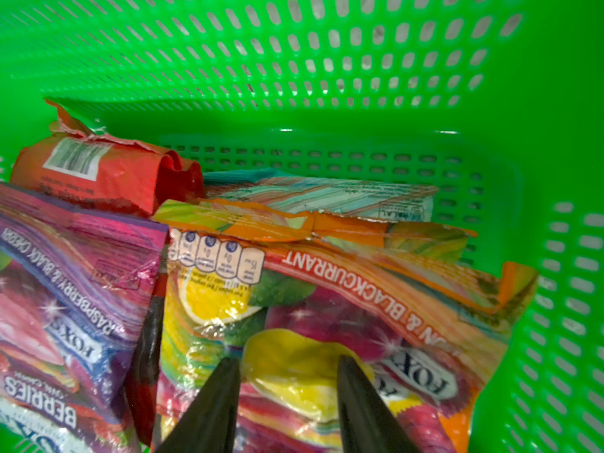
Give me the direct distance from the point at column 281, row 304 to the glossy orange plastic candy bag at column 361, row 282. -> 0.027 m or so.
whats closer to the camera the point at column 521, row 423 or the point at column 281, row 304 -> It's the point at column 281, row 304.
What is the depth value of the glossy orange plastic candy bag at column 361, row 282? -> Roughly 0.084 m.
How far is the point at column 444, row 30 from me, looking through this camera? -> The camera is 0.081 m from the point at column 444, row 30.
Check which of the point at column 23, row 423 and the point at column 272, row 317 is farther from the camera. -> The point at column 23, row 423, by depth.
